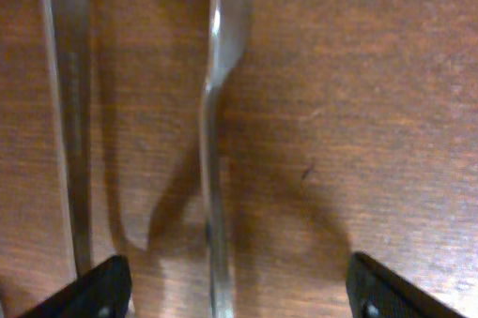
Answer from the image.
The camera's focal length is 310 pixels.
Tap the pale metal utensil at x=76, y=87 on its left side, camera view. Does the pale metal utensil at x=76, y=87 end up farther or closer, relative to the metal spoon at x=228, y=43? closer
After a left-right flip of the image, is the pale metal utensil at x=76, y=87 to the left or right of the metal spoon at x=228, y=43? right
